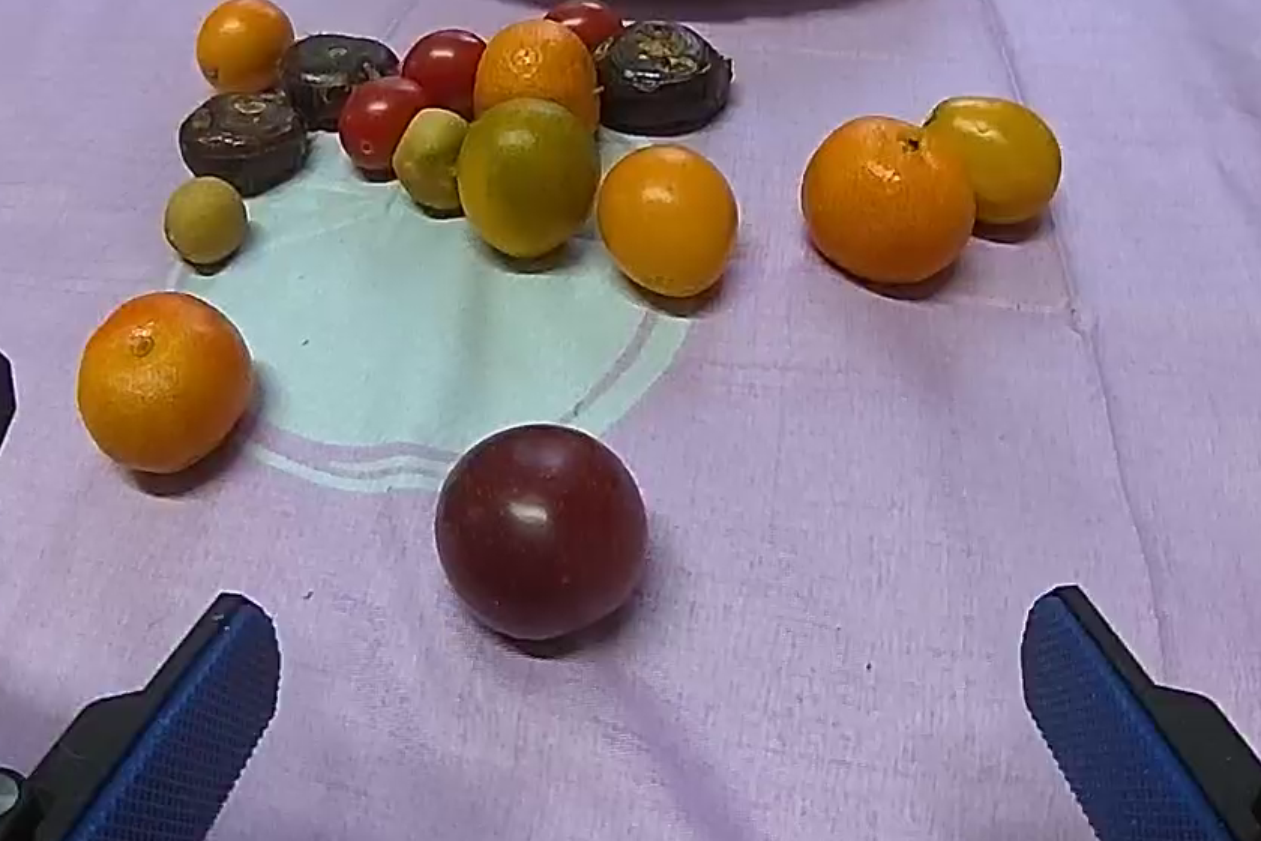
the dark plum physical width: 3.8 centimeters
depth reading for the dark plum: 15.3 centimeters
